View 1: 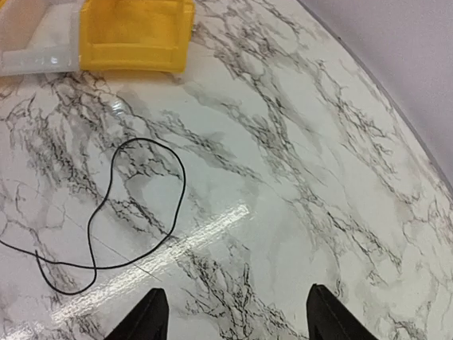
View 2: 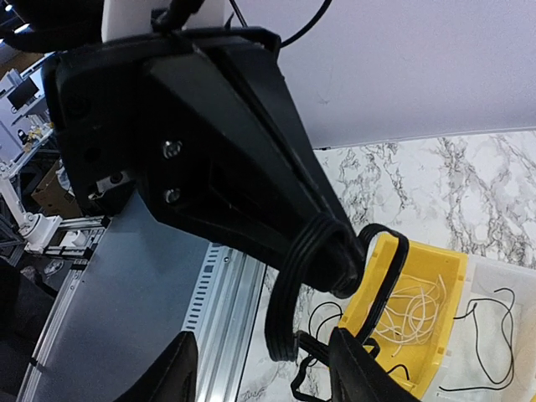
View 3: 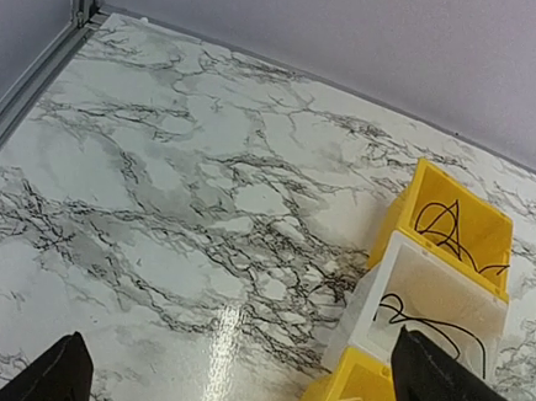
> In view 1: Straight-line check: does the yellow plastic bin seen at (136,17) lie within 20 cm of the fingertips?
no
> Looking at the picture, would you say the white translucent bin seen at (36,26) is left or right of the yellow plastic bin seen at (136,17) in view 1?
left
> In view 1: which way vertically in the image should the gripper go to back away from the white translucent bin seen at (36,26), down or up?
down
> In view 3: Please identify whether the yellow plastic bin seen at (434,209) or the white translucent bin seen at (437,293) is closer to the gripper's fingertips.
the white translucent bin
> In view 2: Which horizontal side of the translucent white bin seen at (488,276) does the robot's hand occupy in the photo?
left
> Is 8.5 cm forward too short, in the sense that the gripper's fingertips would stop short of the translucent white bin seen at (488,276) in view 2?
yes
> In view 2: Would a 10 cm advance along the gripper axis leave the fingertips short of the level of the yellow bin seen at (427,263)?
yes
